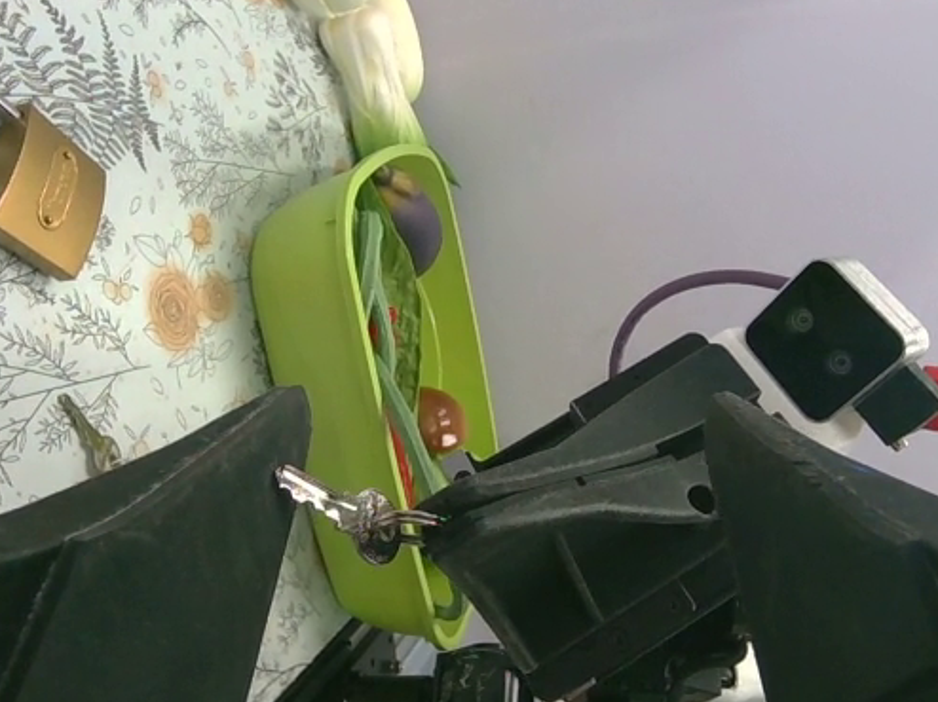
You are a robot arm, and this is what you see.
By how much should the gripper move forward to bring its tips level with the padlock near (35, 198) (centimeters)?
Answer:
13.7 centimeters.
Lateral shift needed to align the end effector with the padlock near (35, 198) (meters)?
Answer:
Left by 0.185 meters.
